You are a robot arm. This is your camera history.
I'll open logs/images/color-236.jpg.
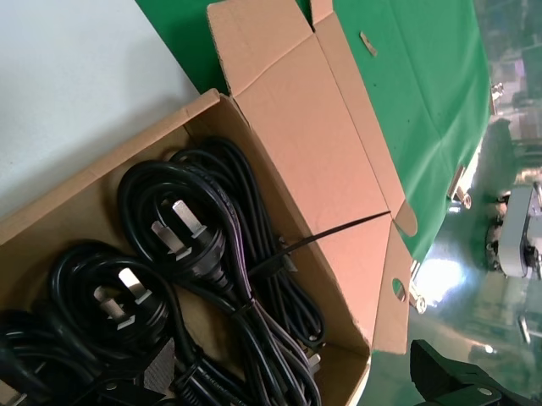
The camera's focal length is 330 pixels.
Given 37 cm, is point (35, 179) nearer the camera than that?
yes
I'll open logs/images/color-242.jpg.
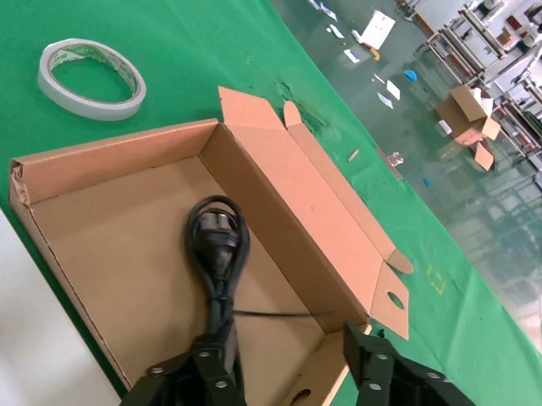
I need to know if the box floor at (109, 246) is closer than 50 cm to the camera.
yes
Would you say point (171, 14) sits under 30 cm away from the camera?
no
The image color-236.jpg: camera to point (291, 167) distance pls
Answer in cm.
22.5
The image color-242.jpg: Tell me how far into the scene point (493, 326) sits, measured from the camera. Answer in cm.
54.9
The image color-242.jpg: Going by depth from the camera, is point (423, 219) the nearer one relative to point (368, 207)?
no
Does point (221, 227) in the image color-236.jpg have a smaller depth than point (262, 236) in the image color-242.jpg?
yes
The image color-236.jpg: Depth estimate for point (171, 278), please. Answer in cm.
18.6
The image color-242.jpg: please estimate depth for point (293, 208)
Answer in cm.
32.6
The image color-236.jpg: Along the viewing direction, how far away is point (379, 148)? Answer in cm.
38.9
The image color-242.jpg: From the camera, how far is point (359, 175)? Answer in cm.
54.8
